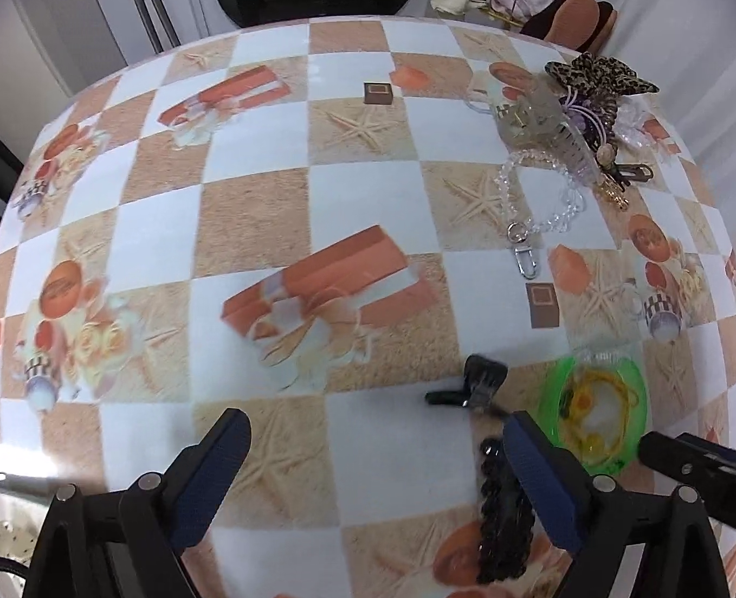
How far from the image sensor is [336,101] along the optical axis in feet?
0.664

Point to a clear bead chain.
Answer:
(540,193)

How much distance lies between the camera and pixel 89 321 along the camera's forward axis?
15.0cm

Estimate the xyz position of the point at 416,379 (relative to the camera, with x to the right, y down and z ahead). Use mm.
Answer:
(22, 37, 151)

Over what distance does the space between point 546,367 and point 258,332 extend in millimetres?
147

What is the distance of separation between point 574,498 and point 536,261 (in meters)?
0.142

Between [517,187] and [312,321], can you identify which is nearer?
[312,321]

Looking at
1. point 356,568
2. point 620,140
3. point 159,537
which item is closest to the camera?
point 159,537

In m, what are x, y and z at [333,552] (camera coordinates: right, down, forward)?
(-0.017, 0.117, 0.123)

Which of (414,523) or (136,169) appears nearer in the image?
(414,523)

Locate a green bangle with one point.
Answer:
(596,416)

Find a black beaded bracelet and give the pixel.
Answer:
(502,513)

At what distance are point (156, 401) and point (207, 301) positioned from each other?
0.059m

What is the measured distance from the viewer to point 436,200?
0.595 feet

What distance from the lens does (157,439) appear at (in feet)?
0.440

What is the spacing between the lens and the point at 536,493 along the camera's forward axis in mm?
76

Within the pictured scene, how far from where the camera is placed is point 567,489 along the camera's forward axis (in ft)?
0.202

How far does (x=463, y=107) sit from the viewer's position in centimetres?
20.8

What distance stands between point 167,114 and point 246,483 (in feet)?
0.853

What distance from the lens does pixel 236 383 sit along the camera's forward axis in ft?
0.479
